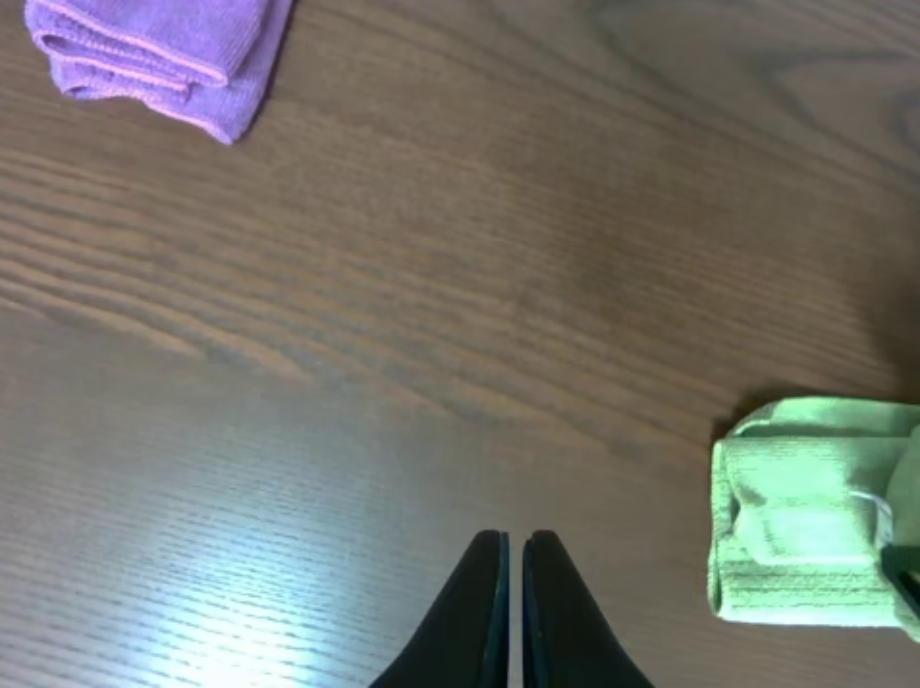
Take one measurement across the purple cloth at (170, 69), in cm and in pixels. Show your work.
Real span ≈ 10.6 cm
Opposite edges: (51, 69), (270, 69)
Apparent span = 270 - 51 = 219 px
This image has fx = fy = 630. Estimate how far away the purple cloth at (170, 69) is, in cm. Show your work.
Depth = focal length × real span / apparent span = 630 × 10.6 / 219 = 30.5 cm
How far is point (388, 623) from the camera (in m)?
0.325
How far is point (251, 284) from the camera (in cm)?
33.1
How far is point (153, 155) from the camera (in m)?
0.330
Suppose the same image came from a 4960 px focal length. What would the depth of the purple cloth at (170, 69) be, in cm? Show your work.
Depth = focal length × real span / apparent span = 4960 × 10.6 / 219 = 240.1 cm
